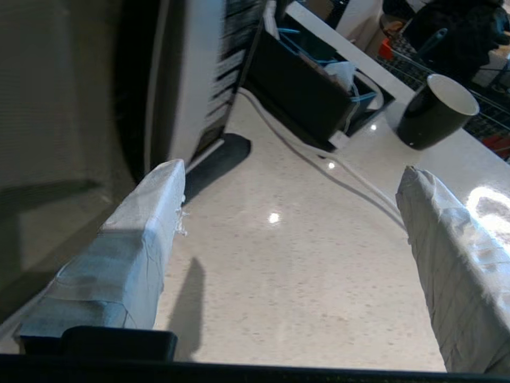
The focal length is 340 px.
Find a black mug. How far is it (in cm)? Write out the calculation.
Position in the image: (436, 111)
Edges: (413, 148), (460, 84)
Size in pixels = sqrt((460 - 413)^2 + (148 - 84)^2) = 79 px
Physical size: about 13.3 cm
Distance = focal length * physical size / size in pixels = 340 * 13.3 / 79 = 57.2 cm
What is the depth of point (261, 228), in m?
0.39
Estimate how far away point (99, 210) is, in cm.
24.0
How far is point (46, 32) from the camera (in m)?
0.13
